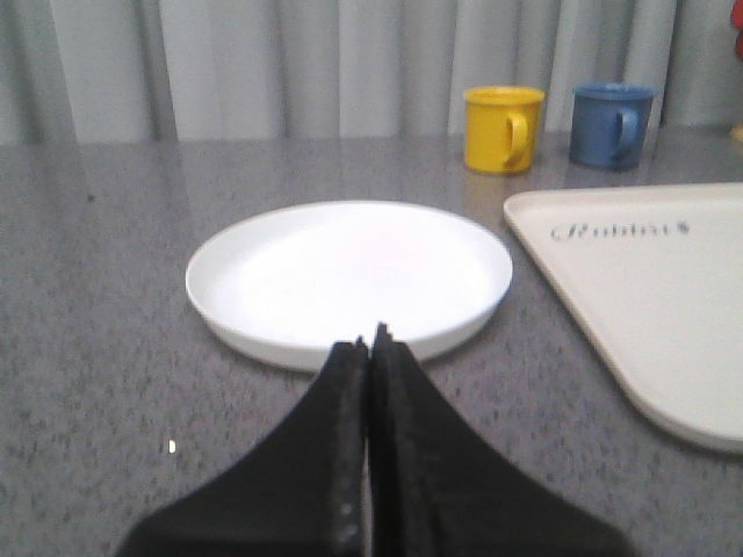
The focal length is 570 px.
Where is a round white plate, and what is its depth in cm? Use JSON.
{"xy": [300, 279], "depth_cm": 36.1}
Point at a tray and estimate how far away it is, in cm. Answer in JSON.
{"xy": [643, 261], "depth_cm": 36.5}
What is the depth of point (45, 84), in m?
0.682
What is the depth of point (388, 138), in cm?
71.5
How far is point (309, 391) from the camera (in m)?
0.097
